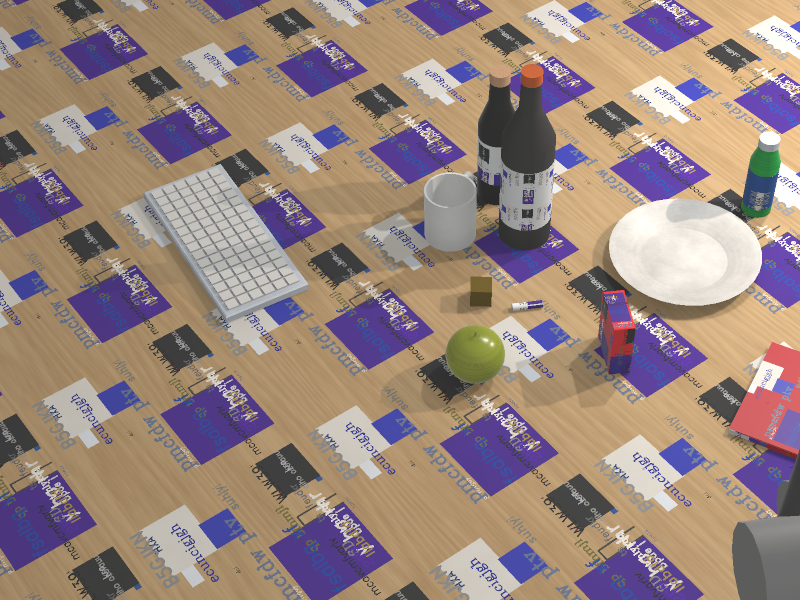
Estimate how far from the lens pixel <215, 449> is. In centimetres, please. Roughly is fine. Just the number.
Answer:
198
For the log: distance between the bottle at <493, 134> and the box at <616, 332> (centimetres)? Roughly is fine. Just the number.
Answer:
38
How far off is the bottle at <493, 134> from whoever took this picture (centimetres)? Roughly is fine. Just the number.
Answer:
219
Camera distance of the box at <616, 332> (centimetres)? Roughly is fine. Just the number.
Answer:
199
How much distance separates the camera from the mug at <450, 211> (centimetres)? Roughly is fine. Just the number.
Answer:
216
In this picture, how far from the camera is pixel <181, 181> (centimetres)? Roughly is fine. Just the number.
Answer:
231
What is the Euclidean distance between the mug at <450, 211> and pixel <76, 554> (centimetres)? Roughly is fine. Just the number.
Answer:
71
